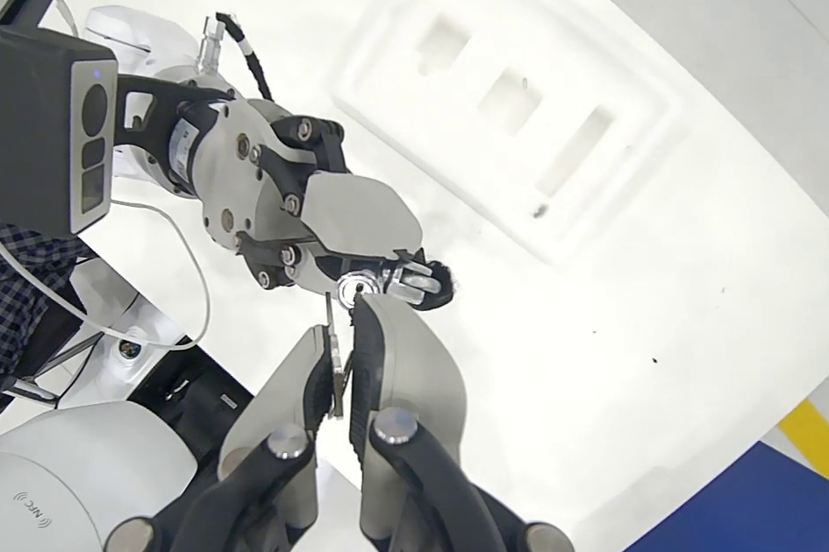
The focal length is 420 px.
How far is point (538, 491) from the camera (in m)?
0.517
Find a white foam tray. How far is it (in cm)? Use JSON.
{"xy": [669, 107], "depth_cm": 39.8}
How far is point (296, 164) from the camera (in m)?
0.185
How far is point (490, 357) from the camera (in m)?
0.496
